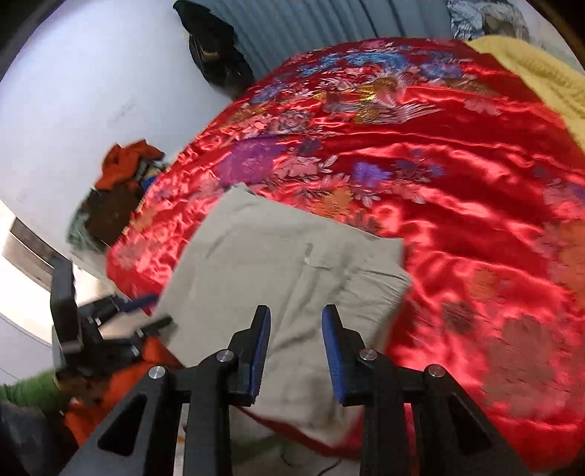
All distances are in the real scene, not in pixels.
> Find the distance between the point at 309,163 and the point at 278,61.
around 2393 millimetres
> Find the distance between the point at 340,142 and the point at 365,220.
around 186 millimetres
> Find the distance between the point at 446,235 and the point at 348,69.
around 734 millimetres
